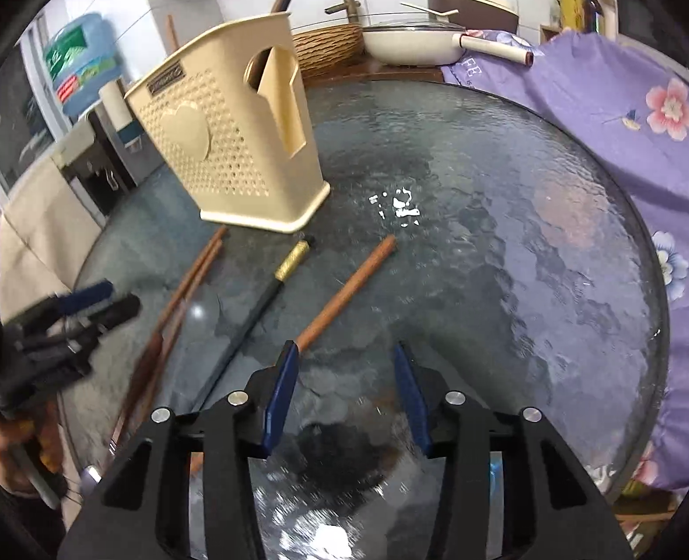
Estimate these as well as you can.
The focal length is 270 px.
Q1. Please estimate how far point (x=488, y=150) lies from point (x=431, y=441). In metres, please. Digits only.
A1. 0.282

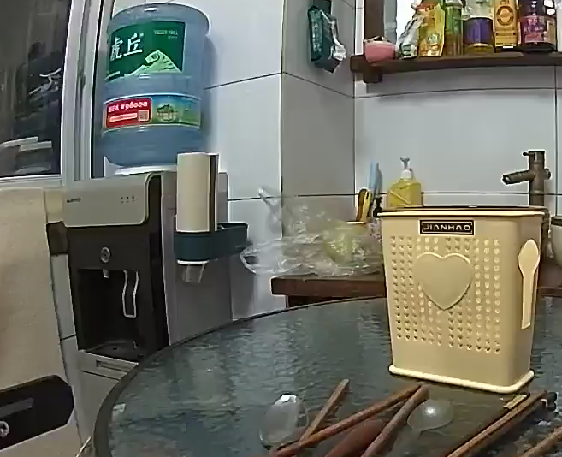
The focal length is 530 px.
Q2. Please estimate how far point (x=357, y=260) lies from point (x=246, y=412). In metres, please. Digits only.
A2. 0.770

